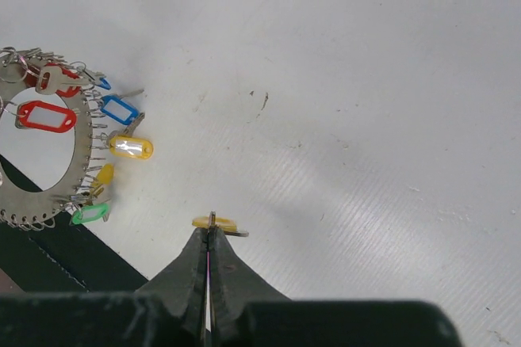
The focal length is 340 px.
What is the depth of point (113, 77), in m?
0.394
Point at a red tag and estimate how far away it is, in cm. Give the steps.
Position in the image: (46, 116)
Edge pixels: (17, 111), (76, 121)
Apparent size = √((76 − 17)² + (121 − 111)²) = 60 px
Real size ≈ 4.6 cm
Distance from the camera = focal length × real size / apparent size = 340 × 4.6 / 60 = 26.1 cm
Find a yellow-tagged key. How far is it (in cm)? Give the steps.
Position in the image: (128, 146)
Edge pixels: (110, 144), (152, 151)
Apparent size = √((152 − 110)² + (151 − 144)²) = 43 px
Real size ≈ 4.6 cm
Distance from the camera = focal length × real size / apparent size = 340 × 4.6 / 43 = 36.4 cm
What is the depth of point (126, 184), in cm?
39.1
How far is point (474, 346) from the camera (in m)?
0.287
